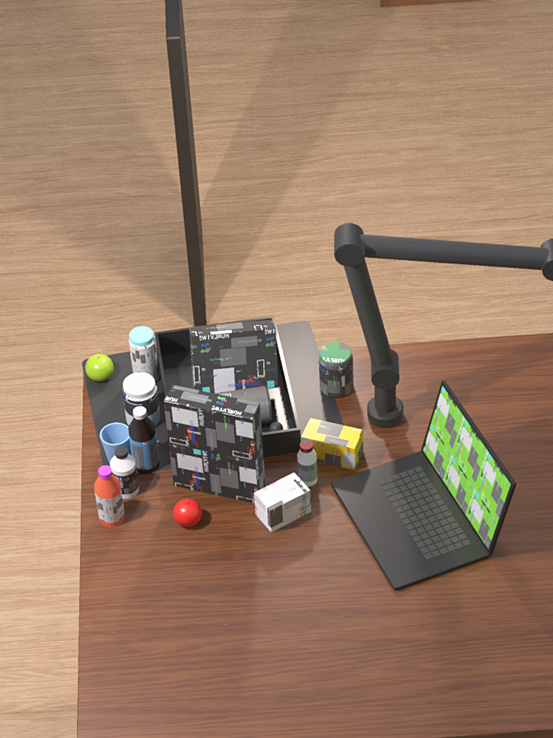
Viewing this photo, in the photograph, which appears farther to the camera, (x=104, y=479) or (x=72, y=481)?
(x=72, y=481)

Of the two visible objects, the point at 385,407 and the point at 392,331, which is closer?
the point at 385,407

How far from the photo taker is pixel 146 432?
15.351 ft

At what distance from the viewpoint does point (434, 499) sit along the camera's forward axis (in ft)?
15.271

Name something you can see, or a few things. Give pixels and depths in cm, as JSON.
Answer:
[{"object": "jar", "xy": [335, 369], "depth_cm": 484.9}]

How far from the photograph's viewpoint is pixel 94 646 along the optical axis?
4.408 m

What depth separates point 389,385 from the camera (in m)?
4.746

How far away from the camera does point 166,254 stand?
647.6 cm

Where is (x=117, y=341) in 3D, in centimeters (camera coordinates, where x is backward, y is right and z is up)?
(-619.5, -48.5, 8.3)

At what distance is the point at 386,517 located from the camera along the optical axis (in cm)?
462.3

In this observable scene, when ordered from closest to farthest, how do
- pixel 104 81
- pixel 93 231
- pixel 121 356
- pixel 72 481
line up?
pixel 121 356 → pixel 72 481 → pixel 93 231 → pixel 104 81

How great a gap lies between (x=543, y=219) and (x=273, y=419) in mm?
1955

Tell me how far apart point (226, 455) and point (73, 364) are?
1.626m

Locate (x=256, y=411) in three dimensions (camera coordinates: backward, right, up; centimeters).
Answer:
(-451.2, -4.4, -9.4)

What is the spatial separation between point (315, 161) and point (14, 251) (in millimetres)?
1060

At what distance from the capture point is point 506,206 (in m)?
6.574

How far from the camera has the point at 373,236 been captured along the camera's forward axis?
4488 mm

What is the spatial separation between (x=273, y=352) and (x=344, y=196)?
1900 mm
